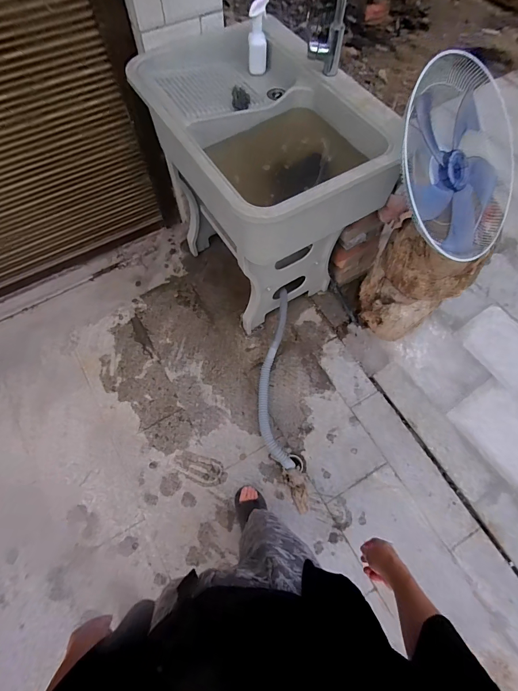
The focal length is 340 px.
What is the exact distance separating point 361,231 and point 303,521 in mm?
1074

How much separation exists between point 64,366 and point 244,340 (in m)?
0.741

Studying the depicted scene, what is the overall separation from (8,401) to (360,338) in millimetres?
1420

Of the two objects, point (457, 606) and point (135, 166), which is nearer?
point (457, 606)

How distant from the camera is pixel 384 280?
1.286m

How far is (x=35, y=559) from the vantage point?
1.140 m

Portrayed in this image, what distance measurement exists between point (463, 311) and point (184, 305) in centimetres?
127.5

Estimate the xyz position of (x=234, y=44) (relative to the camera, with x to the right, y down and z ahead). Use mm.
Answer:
(-79, -973, 1099)

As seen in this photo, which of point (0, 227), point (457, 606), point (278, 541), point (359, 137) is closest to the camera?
point (278, 541)

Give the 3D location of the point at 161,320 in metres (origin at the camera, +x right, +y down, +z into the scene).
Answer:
(-0.430, -0.110, 1.496)

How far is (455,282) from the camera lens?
1.105m

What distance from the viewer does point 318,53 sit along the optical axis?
93.9cm

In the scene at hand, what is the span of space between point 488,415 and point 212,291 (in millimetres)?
1320

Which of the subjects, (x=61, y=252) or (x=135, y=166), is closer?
(x=135, y=166)

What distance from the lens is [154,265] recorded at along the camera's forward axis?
1.586 metres

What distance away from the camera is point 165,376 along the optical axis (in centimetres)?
140.7

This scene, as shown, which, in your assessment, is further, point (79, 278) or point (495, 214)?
point (79, 278)

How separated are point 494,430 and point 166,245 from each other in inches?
64.93

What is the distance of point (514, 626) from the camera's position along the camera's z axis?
1.080 m

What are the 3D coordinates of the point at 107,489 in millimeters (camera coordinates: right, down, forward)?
(-545, 520, 1225)

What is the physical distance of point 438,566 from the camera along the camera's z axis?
115.7 centimetres

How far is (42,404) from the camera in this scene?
1307mm

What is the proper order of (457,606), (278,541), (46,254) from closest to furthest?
(278,541) < (457,606) < (46,254)
